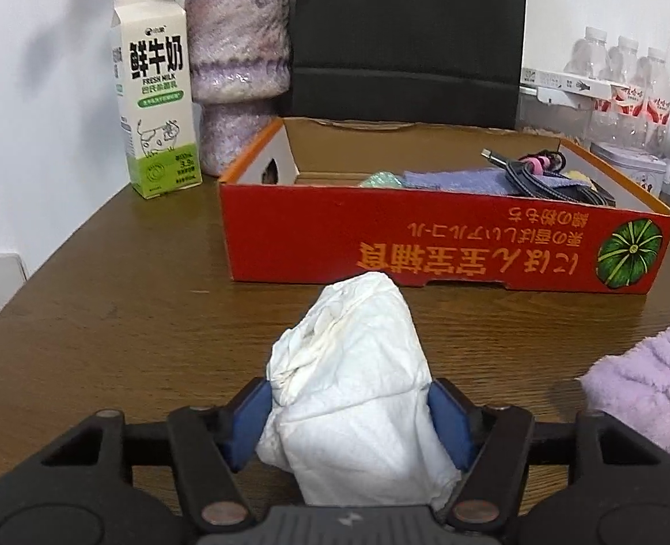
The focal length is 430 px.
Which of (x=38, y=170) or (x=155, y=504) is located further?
(x=38, y=170)

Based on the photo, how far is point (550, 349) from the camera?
0.752ft

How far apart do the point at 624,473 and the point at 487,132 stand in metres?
0.44

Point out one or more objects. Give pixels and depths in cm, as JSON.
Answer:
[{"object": "open red cardboard box", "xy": [446, 249], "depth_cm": 26.5}, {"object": "black paper bag", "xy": [405, 12], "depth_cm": 39.2}, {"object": "crumpled white cloth", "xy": [348, 376], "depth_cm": 14.1}, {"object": "milk carton", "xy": [155, 93], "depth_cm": 39.1}]

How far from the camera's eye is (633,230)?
0.25 meters

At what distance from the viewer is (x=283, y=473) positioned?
16.4 centimetres

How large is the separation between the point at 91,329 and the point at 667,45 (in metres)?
0.82

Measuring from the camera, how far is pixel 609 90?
0.39m

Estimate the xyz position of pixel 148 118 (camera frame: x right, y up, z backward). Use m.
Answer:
(-0.194, 0.160, -0.398)

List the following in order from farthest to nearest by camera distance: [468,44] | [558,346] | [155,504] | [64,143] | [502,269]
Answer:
[64,143]
[468,44]
[502,269]
[558,346]
[155,504]

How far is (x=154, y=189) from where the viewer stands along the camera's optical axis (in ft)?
1.43

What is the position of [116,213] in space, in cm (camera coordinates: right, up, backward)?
(-23.0, 6.3, -40.9)

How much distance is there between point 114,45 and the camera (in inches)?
14.40

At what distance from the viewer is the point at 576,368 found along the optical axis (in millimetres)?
214

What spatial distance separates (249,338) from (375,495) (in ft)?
0.45

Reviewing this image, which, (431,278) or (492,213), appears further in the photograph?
(431,278)

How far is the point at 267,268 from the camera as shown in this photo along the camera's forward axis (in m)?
0.28

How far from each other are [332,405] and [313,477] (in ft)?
0.08
